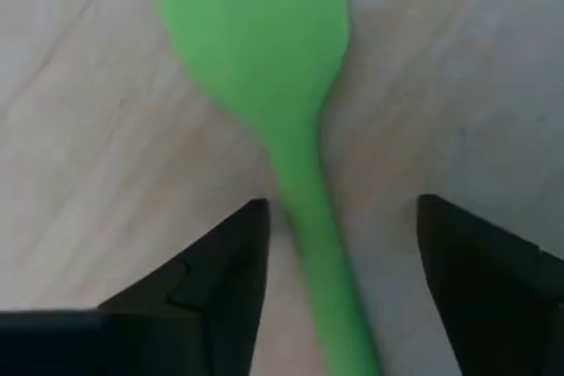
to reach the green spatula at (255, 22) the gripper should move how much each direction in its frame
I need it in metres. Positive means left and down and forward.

(0.019, -0.046, 0.001)

